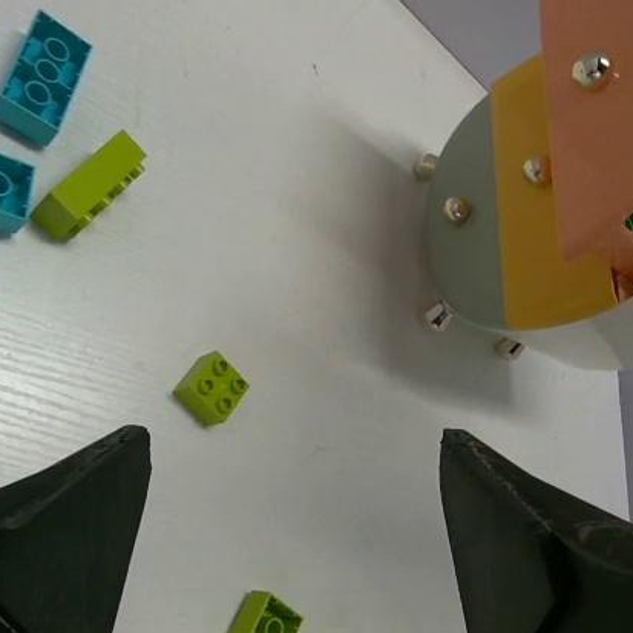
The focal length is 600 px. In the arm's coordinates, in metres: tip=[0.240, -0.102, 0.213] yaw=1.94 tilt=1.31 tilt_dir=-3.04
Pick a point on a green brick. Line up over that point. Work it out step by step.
Green brick: pixel (265, 627)
Going straight down, the gripper lands at: (11, 500)
Offset right in the image ≈ 0.144 m
Offset up in the image ≈ -0.064 m
Image right, in the arm's axes = (cos(yaw), sin(yaw)) = (cos(1.94), sin(1.94)) = (-0.361, 0.933)
Image up, in the arm's axes = (-sin(yaw), cos(yaw)) = (-0.933, -0.361)
Move = offset right × image right + offset up × image up = 0.144 × (-0.361, 0.933) + (-0.064) × (-0.933, -0.361) = (0.008, 0.157) m
Goal = tip + move = (0.240, -0.102) + (0.008, 0.157) = (0.248, 0.055) m
Distance to move = √(0.008² + 0.157²) = 0.157 m
Lined up to begin with (within 0.02 m)? 0.157 ≥ 0.02, so no
